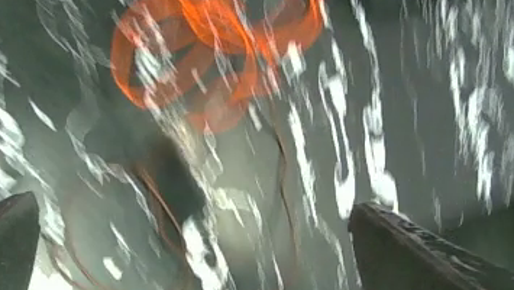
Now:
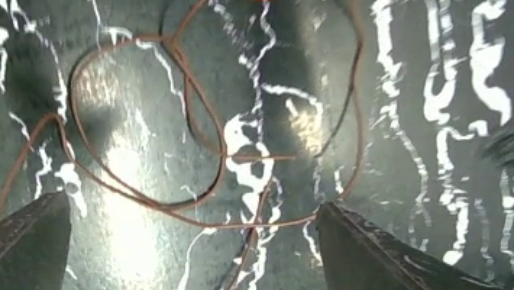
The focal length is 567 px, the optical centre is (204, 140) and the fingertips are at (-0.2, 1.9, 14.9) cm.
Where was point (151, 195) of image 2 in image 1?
out of view
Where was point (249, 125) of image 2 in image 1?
[204, 228]
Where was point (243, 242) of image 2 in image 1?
out of view
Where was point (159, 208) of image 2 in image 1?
out of view
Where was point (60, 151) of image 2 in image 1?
[49, 264]
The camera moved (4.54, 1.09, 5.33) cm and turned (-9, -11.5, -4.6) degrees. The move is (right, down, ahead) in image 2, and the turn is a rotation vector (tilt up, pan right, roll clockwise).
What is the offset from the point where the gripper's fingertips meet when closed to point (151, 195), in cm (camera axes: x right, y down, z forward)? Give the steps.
Same point in image 1: out of view, so can't triangulate
Depth by eye ≈ 28.4 cm
Right of the camera = (x − centre x) × depth / focal length = (151 − 204) × 28.4 / 567 = -2.7 cm
Down from the camera = (y − centre y) × depth / focal length = (195 − 140) × 28.4 / 567 = 2.8 cm
From the fingertips = (right, down, depth) − fingertips = (-2.7, 2.8, 28.4) − (-0.2, 1.9, 14.9) = (-2.5, 0.9, 13.5) cm
Between the fingers? no
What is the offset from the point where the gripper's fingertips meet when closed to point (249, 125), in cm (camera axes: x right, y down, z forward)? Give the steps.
Same point in image 1: (204, 228)
Lens distortion: small
Corrected for the turn = (204, 228) rotated by (9, 11.5, 4.6) degrees = (315, 143)
Shift in x = 315 − 249 = 66 px
Pixels from centre = 315 − 204 = 111 px
Depth = (focal length × move right − pixels from centre × move ahead) / shift = (567 × 4.54 − 111 × 5.33) / 66 = (2574.18 − 591.63) / 66 = 1982.55 / 66 = 30.0 cm
Right of the camera = (x − centre x) × depth / focal length = (249 − 204) × 30.0 / 567 = 2.4 cm
Down from the camera = (y − centre y) × depth / focal length = (125 − 140) × 30.0 / 567 = -0.8 cm
From the fingertips = (right, down, depth) − fingertips = (2.4, -0.8, 30.0) − (-0.2, 1.9, 14.9) = (2.6, -2.7, 15.1) cm
Between the fingers? no
